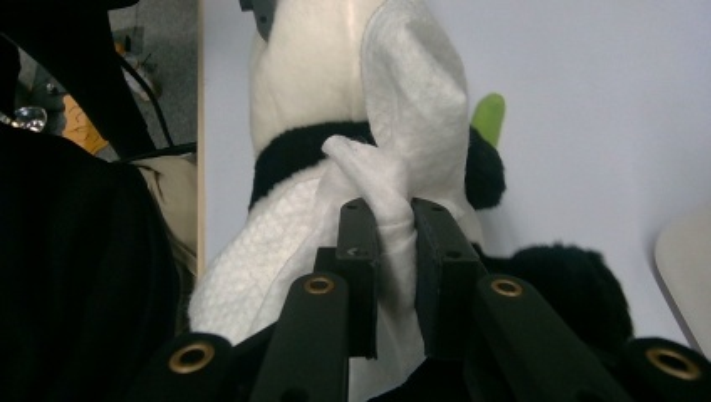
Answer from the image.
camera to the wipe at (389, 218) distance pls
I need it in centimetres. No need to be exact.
Close to 10 centimetres.
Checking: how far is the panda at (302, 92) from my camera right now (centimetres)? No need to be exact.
It's roughly 16 centimetres from the lens.
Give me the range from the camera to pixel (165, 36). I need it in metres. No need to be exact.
The depth is 1.30 metres.
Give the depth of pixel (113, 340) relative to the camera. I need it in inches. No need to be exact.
Approximately 12 inches.
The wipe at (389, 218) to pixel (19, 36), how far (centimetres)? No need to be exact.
47 centimetres or so.
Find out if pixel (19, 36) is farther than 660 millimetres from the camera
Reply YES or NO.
NO
